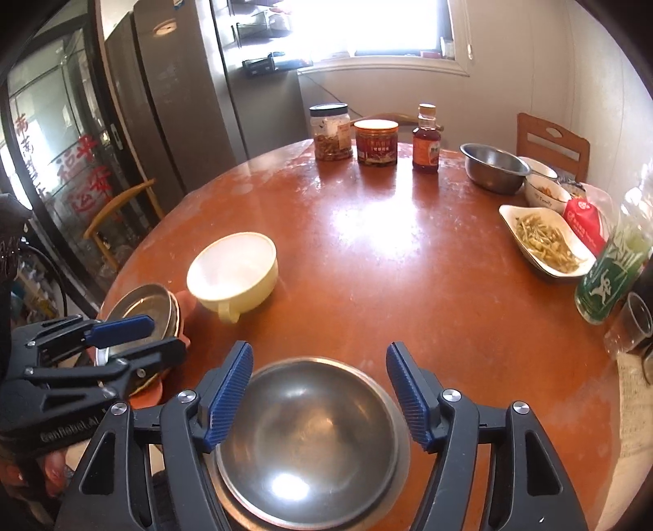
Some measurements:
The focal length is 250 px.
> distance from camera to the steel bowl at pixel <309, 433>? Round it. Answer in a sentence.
The distance between the lens and the steel bowl at pixel <309, 433> is 6 inches.
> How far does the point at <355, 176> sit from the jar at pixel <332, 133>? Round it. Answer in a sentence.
The estimated distance from the point at <355, 176> to the jar at pixel <332, 133> is 5 inches.
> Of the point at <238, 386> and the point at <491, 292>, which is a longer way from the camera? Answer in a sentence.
Between the point at <238, 386> and the point at <491, 292>, the object deeper in the scene is the point at <491, 292>.
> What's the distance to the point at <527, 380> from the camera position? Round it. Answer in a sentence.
The picture puts the point at <527, 380> at a depth of 7 inches.
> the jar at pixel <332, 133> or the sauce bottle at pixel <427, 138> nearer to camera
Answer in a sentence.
Between the jar at pixel <332, 133> and the sauce bottle at pixel <427, 138>, the lens is nearest to the sauce bottle.
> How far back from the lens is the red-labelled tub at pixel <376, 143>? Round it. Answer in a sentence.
The distance between the camera and the red-labelled tub at pixel <376, 143> comes out to 19 inches.
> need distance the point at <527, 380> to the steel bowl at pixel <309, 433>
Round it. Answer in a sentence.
The straight-line distance between the point at <527, 380> and the steel bowl at pixel <309, 433> is 9 inches.
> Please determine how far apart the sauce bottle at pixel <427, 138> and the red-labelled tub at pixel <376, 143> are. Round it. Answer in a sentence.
The vector from the sauce bottle at pixel <427, 138> to the red-labelled tub at pixel <376, 143> has a length of 4 inches.
